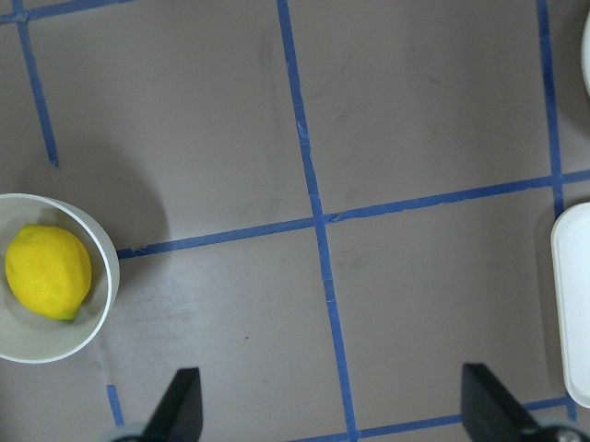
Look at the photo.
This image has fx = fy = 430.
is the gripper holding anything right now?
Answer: no, nothing
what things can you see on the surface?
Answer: a white bowl, a yellow lemon-like fruit, a white tray-like item, part of another white item, and blue tape lines
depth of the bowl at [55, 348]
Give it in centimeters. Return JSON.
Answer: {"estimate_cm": 38.8}
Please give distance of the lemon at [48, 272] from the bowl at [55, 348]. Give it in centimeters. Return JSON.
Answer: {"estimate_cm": 7.2}
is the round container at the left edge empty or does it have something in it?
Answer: it has something in it
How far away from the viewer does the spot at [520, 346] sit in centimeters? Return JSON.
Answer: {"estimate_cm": 45.0}
